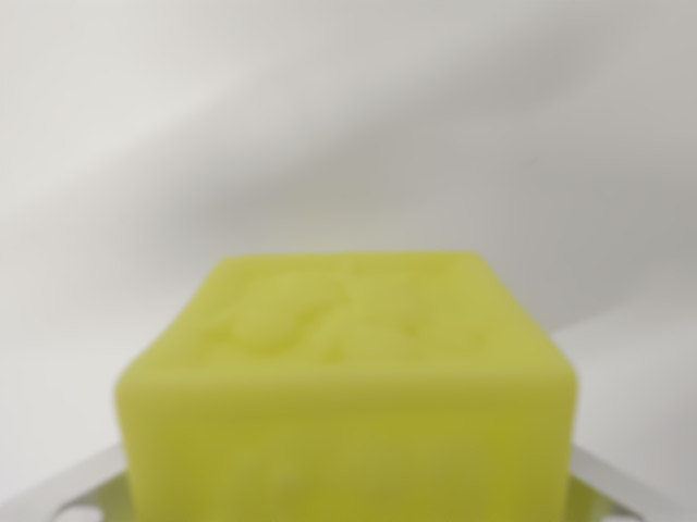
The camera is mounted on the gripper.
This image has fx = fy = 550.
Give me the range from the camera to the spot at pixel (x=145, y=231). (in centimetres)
Roughly 15.2 centimetres
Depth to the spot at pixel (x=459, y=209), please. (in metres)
Roughly 0.150 metres
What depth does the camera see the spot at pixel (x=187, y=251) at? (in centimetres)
Roughly 15.3 centimetres
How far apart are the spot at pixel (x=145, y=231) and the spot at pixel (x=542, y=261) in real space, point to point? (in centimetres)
Roughly 11.0 centimetres
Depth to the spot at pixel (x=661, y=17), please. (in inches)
Roughly 5.3 inches
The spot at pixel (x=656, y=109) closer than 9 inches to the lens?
Yep
